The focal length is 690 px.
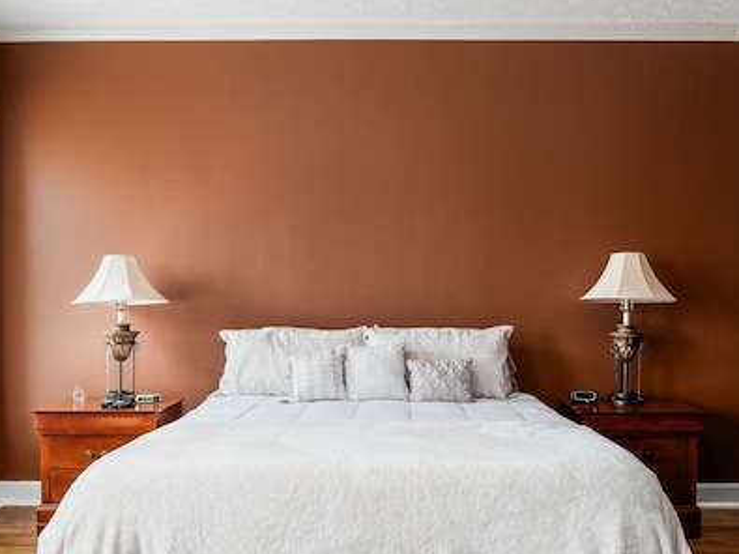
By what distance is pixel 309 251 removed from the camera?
428 centimetres

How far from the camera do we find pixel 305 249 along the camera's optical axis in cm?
428

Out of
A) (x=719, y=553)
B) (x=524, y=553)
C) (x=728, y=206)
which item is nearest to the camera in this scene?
(x=524, y=553)

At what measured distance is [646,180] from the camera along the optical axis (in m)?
4.25

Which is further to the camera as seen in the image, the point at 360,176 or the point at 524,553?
the point at 360,176

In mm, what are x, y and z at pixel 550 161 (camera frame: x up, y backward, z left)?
(706, -4266, -1117)

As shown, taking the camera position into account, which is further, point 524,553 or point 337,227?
point 337,227

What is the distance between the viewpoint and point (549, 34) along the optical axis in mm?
4259

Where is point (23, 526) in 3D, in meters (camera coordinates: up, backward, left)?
(-1.38, -3.80, 1.91)

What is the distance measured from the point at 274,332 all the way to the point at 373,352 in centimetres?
64

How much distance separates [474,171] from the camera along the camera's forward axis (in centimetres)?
427

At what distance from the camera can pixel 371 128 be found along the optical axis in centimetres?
429

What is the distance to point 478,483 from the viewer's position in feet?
7.05

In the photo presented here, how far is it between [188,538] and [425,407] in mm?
1552

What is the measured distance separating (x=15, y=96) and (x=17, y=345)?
155 cm

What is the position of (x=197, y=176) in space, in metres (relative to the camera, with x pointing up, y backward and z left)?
(0.62, -4.30, 1.06)

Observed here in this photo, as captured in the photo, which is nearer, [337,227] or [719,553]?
[719,553]

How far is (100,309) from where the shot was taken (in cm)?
432

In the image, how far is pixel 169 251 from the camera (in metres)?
4.30

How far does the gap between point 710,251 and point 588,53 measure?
1.43 meters

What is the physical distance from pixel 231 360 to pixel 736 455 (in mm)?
3102

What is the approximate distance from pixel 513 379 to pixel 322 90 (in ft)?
6.86

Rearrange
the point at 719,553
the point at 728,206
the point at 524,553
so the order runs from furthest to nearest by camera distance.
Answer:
the point at 728,206 → the point at 719,553 → the point at 524,553
